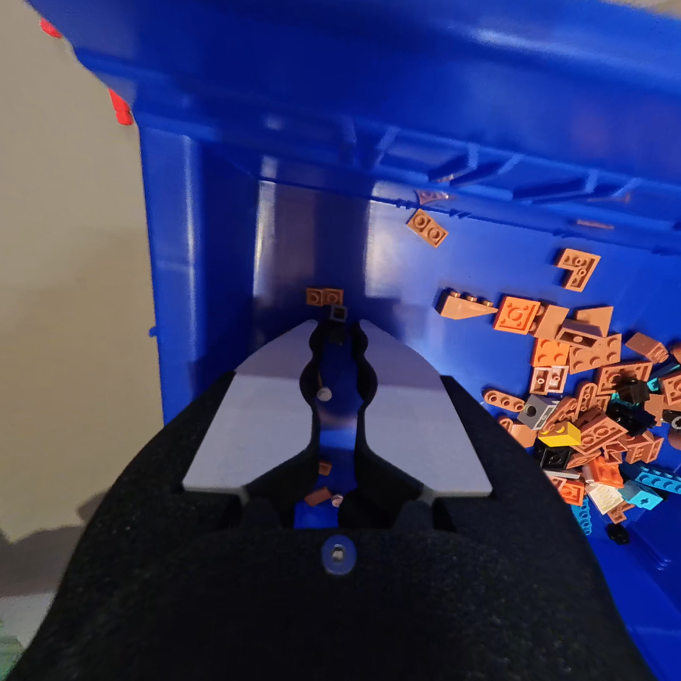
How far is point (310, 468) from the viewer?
7.5cm

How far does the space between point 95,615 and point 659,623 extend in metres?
0.27

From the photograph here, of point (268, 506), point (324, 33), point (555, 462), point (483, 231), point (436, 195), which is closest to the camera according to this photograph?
point (324, 33)

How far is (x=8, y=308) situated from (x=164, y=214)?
0.424 ft

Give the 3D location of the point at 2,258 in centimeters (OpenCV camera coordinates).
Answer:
(-15.3, -3.7, 13.7)

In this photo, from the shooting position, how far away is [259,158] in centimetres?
8.7

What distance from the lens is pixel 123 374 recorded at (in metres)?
0.16

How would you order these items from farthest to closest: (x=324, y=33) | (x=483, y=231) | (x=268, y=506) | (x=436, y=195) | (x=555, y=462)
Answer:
(x=555, y=462) → (x=483, y=231) → (x=436, y=195) → (x=268, y=506) → (x=324, y=33)

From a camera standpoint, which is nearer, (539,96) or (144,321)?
(539,96)

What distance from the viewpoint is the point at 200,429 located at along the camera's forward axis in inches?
2.96

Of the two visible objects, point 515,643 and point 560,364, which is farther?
point 560,364

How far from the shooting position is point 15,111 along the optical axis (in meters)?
0.12

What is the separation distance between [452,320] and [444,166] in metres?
0.09

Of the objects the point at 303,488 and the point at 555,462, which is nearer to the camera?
the point at 303,488

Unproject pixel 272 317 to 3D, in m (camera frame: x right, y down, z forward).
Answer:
(-0.033, -0.011, 0.146)

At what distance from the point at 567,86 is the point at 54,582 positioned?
37.7cm

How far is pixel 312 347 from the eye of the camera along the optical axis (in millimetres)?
111

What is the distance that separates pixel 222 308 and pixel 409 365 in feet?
0.23

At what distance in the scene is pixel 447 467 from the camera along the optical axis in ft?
0.22

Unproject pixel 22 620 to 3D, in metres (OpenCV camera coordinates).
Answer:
(-0.263, 0.231, 0.246)

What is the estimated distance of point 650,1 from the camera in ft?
0.34

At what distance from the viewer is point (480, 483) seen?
2.57 inches

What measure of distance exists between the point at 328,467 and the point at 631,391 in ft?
0.53
